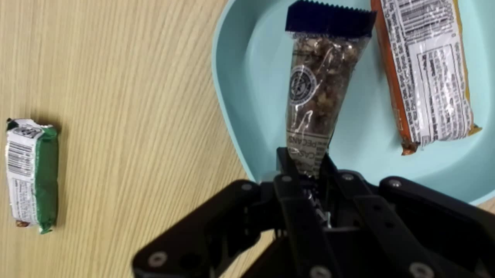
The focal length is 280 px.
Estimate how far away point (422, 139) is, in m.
0.178
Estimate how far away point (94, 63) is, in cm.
25.2
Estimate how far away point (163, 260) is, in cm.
8.1
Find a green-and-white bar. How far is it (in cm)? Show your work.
Location: (31, 174)
Edge pixels: (31, 119), (31, 225)
Size in pixels = 225 − 119 = 106 px
Actual size ≈ 11.1 cm
Distance from the camera = focal length × actual size / size in pixels = 280 × 11.1 / 106 = 29.3 cm
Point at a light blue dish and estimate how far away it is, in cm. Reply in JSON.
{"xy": [267, 77], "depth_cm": 21.7}
